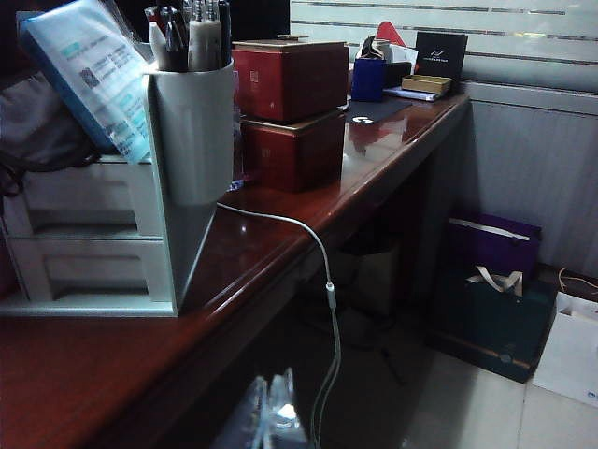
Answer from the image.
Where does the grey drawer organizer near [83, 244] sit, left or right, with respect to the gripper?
My answer: left.
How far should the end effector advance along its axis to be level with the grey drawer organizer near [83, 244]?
Roughly 0.203 m ahead of the tips.
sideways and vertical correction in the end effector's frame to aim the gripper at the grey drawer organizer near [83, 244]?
Move 0.163 m left and 0.102 m down.
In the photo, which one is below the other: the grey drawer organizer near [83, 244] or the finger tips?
The finger tips appear below the grey drawer organizer near [83, 244] in the photo.
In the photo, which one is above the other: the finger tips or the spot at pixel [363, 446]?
The finger tips appear above the spot at pixel [363, 446] in the photo.
